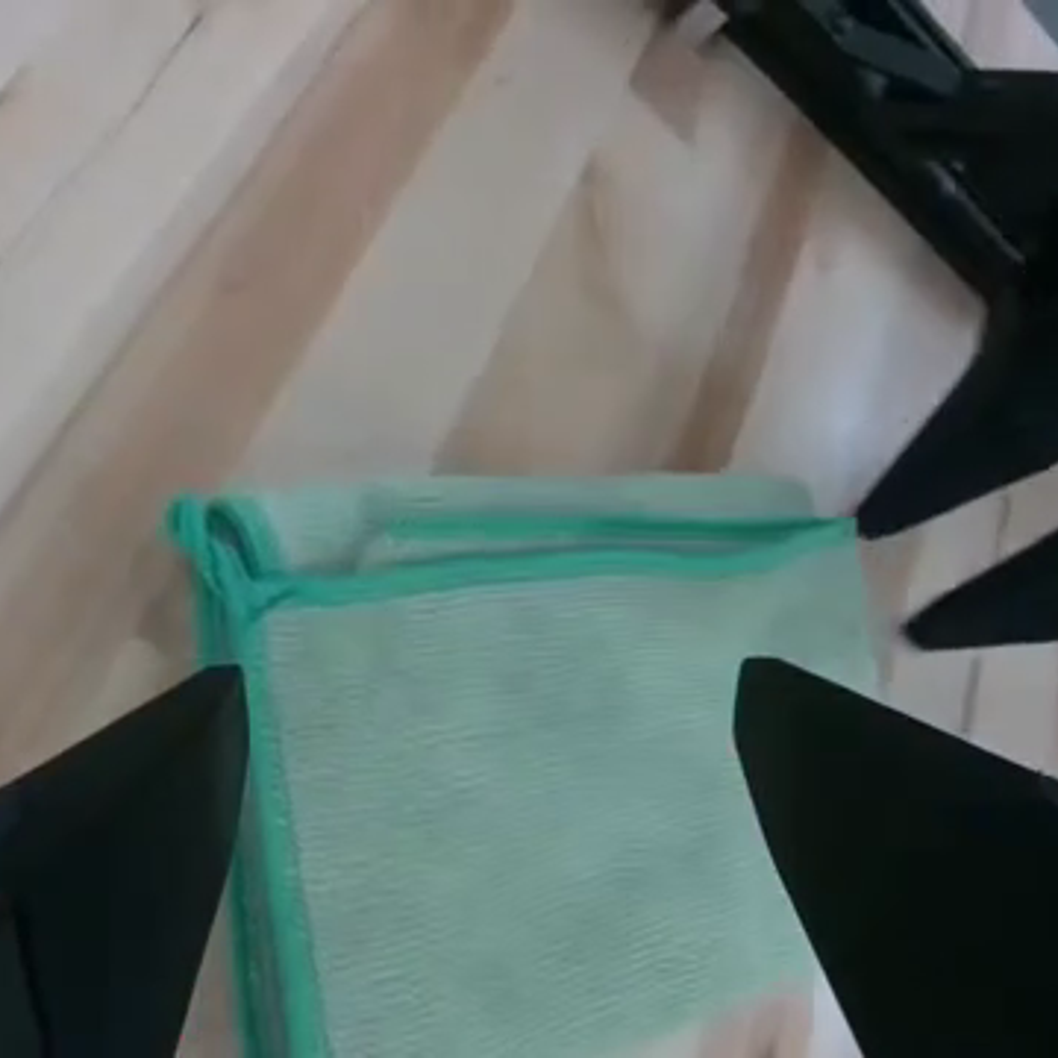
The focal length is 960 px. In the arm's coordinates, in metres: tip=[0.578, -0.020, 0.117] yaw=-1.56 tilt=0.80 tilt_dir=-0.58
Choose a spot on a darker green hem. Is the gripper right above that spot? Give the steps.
Darker green hem: at (242, 636)
Spot straight below the gripper: (191, 760)
Error right in the picture ~ 0.009 m
Error up in the picture ~ 0.027 m
Picture right, in the arm's axes = (cos(yaw), sin(yaw)) = (cos(-1.56), sin(-1.56)) = (0.011, -1.000)
Picture up, in the arm's axes = (-sin(yaw), cos(yaw)) = (1.000, 0.011)
Move = error right * picture right + error up * picture up = 0.009 * (0.011, -1.000) + 0.027 * (1.000, 0.011) = (0.027, -0.009) m
Goal = tip + move = (0.578, -0.020) + (0.027, -0.009) = (0.605, -0.029) m
Length of the move = sqrt(0.027**2 + (-0.009)**2) = 0.028 m
Lined up (within 0.02 m)? 0.028 >= 0.02, so no
